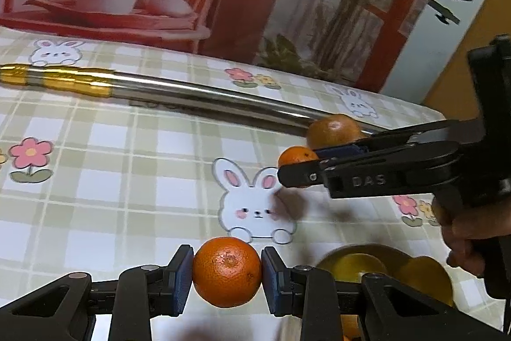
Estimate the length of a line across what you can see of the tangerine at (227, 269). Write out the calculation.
Actual size ≈ 2.9 cm
Edge pixels: (227, 236), (227, 307)
Size in pixels = 307 − 236 = 71 px
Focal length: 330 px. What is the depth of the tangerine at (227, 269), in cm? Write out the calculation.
Distance = focal length × actual size ÷ size in pixels = 330 × 2.9 ÷ 71 = 13.5 cm
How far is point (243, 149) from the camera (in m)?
0.320
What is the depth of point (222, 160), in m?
0.301
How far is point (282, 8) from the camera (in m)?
0.580
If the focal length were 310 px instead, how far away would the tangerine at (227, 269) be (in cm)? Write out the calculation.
Distance = focal length × actual size ÷ size in pixels = 310 × 2.9 ÷ 71 = 12.7 cm
